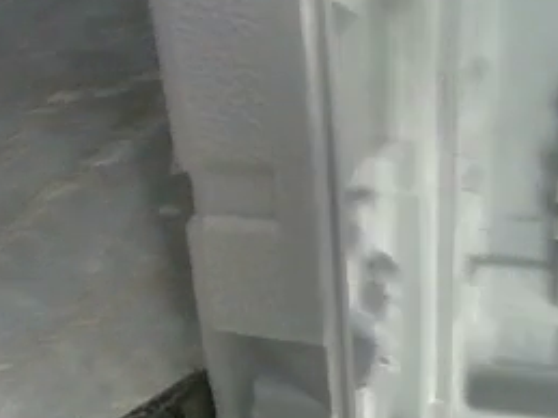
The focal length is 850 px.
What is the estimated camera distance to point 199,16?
114 millimetres

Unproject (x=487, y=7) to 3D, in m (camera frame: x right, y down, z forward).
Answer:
(0.056, -0.054, 0.224)

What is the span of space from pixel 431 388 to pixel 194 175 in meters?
0.16

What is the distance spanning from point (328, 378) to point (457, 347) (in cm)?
14.3

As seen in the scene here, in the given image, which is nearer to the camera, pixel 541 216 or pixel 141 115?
pixel 141 115

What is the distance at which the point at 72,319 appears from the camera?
21.2cm

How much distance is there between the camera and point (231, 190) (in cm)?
12.2

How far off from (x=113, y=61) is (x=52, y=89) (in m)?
0.01

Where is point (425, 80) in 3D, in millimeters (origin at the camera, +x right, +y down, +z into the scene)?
(37, -32, 213)

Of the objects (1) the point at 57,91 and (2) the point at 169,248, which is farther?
(2) the point at 169,248

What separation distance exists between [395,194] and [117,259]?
0.228ft

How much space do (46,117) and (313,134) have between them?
0.10 metres

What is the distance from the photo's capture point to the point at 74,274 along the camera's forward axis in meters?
0.21

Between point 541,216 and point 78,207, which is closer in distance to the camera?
point 78,207

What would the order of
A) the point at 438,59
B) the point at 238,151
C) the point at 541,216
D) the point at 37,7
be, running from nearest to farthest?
the point at 238,151 < the point at 37,7 < the point at 438,59 < the point at 541,216

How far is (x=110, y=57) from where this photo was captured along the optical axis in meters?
0.20

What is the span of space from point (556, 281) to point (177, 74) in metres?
0.17

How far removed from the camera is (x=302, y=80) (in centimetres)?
11.2

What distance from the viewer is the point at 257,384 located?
0.441 feet

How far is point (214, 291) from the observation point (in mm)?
130

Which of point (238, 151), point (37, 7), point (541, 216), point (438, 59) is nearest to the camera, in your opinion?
point (238, 151)

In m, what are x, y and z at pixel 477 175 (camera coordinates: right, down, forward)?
(0.057, -0.010, 0.241)

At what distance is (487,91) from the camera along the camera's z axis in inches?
9.20
